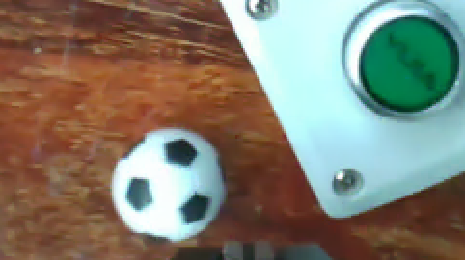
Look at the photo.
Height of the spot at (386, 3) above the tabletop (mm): 79
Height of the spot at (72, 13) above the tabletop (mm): 0
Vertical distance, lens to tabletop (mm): 286
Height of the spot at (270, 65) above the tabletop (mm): 74
